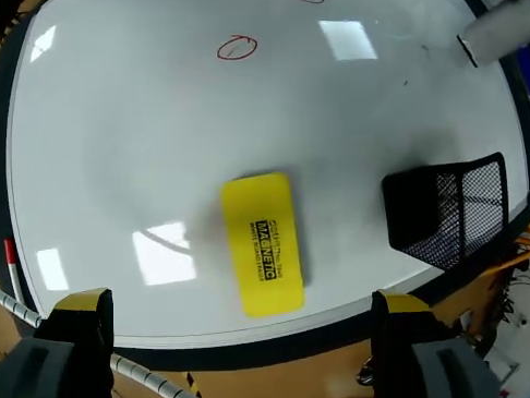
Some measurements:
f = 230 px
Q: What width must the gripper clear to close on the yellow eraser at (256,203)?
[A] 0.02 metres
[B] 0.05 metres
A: [B] 0.05 metres
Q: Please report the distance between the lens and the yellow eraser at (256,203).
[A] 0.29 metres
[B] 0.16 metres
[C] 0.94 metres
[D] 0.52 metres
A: [B] 0.16 metres
